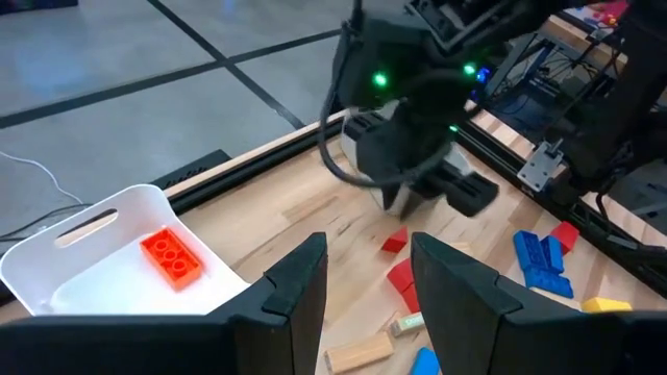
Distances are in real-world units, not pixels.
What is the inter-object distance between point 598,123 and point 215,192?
22.51 inches

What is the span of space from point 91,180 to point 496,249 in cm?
151.6

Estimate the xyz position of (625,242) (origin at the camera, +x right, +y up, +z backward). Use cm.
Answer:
(50.7, -9.1, -58.5)

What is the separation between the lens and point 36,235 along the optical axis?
286 mm

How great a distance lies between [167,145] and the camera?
5.236 feet

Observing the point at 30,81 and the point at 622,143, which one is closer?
the point at 622,143

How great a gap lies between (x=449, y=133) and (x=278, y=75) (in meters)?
2.066

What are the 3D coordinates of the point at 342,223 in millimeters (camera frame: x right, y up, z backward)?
(8, -48, -494)

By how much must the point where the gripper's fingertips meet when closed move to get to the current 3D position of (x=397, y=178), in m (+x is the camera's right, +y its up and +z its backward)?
(0.046, 0.030, -0.201)

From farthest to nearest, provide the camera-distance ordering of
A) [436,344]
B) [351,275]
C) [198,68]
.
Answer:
[198,68], [351,275], [436,344]

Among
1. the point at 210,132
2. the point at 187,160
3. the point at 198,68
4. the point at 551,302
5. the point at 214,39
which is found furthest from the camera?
the point at 214,39

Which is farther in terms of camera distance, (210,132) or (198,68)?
(198,68)

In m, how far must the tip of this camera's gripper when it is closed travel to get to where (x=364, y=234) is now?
0.386

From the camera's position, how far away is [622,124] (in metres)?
0.464

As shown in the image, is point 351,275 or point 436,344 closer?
point 436,344

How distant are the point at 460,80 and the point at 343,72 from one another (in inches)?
3.99

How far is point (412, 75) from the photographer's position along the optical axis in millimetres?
280

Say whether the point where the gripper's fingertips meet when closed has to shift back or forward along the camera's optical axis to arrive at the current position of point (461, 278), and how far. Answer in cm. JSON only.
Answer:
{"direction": "back", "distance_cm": 3.8}

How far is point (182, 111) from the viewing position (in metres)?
1.769

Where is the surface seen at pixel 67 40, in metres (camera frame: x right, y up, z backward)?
(-1.519, 0.849, -1.880)

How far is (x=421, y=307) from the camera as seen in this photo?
0.096 metres

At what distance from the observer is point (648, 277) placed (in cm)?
57.7

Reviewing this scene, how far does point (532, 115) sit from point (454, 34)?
2.621 metres

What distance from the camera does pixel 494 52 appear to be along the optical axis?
0.292 metres

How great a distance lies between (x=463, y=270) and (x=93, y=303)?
15.41 inches

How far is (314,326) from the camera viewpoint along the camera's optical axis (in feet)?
0.271

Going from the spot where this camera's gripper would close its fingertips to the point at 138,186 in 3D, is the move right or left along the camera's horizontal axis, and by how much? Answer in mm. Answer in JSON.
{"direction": "left", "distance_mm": 215}
